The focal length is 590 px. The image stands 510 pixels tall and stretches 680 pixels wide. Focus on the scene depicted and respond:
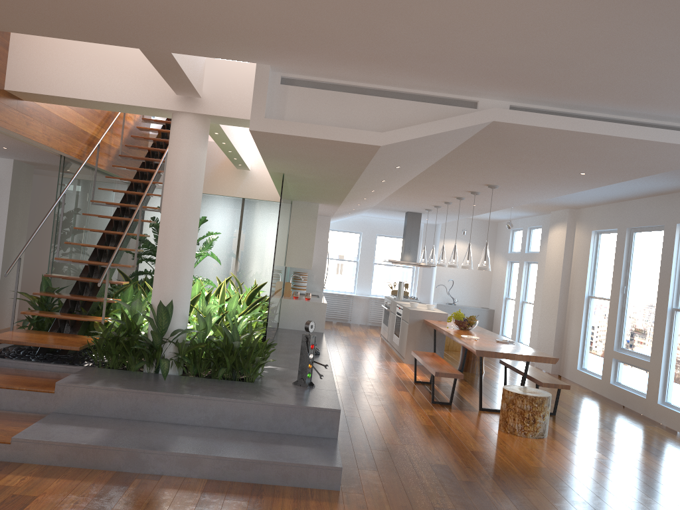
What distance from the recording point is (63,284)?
678 centimetres

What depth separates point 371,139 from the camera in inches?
154

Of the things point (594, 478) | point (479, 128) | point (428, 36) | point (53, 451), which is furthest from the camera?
point (594, 478)

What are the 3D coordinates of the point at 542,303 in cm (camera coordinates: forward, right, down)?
(1023, 351, 85)

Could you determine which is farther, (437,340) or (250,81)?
(437,340)

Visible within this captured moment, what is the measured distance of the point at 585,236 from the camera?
9.18 metres

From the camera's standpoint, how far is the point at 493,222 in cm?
1350

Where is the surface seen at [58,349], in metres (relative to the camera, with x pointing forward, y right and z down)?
(5.50, -2.63, 0.88)

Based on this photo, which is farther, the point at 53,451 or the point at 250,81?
the point at 250,81

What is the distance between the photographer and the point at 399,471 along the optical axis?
14.1 feet

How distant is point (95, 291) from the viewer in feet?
19.3

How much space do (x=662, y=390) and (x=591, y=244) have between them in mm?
2701

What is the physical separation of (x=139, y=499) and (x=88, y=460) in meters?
0.57

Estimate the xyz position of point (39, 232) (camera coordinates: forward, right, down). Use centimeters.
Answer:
(927, -473, -36)

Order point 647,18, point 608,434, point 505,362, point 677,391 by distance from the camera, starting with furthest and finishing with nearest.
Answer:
point 505,362
point 677,391
point 608,434
point 647,18

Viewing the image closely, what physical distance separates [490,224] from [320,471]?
1054 cm

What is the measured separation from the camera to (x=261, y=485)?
12.3 feet

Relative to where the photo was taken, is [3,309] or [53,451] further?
[3,309]

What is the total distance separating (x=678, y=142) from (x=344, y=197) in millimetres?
4109

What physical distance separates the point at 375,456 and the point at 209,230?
562cm

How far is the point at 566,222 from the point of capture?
9.61 meters

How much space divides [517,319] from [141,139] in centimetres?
773

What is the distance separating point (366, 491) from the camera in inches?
152
